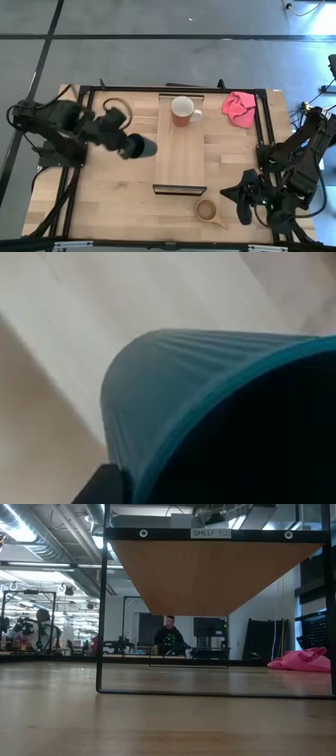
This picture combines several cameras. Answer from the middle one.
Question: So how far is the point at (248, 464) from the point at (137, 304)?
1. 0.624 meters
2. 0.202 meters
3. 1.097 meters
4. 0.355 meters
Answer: 2. 0.202 meters

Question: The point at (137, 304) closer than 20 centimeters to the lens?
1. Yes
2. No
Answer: 2. No

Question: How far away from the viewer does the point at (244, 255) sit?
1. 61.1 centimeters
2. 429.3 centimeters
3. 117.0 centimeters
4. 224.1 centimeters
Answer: 1. 61.1 centimeters

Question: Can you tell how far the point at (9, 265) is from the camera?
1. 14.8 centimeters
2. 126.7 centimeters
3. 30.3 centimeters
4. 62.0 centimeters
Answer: 3. 30.3 centimeters

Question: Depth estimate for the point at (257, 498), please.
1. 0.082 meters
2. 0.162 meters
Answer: 2. 0.162 meters

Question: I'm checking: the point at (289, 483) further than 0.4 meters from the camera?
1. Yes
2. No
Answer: 2. No

